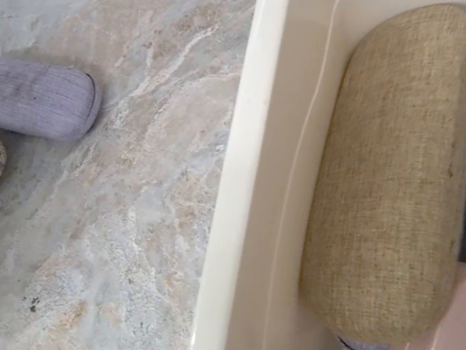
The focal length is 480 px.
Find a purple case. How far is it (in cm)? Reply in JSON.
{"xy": [28, 104], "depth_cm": 42.1}
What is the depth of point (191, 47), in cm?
42.8
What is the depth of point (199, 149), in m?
0.389
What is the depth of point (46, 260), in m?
0.403
